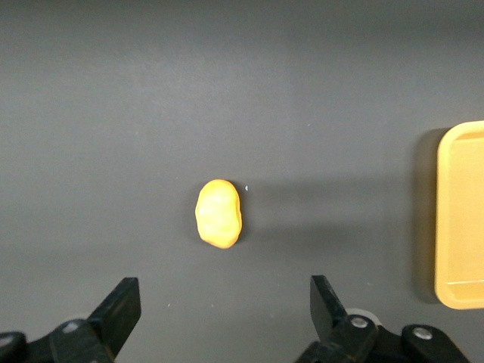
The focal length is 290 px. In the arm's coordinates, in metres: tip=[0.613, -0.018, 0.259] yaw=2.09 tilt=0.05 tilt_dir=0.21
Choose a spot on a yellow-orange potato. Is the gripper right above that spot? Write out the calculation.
Yellow-orange potato: pixel (220, 214)
Going straight down, the gripper lands at: (239, 208)
Offset right in the picture ≈ -0.024 m
Offset up in the picture ≈ -0.004 m
Picture right, in the arm's axes = (cos(yaw), sin(yaw)) = (cos(2.09), sin(2.09)) = (-0.496, 0.868)
Picture up, in the arm's axes = (-sin(yaw), cos(yaw)) = (-0.868, -0.496)
Move = offset right × picture right + offset up × picture up = -0.024 × (-0.496, 0.868) + (-0.004) × (-0.868, -0.496) = (0.015, -0.019) m
Goal = tip + move = (0.613, -0.018) + (0.015, -0.019) = (0.628, -0.037) m
Length of the move = √(0.015² + (-0.019)²) = 0.024 m
Lined up (within 0.02 m)? 0.024 ≥ 0.02, so no
